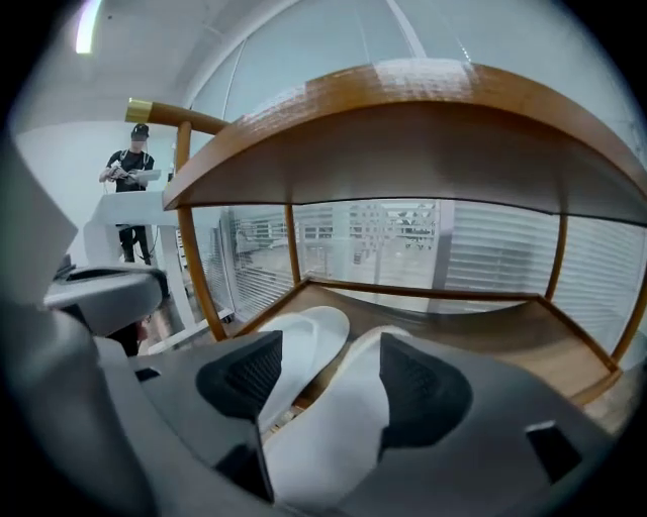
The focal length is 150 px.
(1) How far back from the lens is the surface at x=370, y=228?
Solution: Around 41.4 centimeters.
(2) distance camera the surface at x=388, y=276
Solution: Around 41.7 centimeters.
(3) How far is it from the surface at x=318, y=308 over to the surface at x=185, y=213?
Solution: Around 28.0 centimeters.
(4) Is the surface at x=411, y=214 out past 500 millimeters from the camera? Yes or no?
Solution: No.
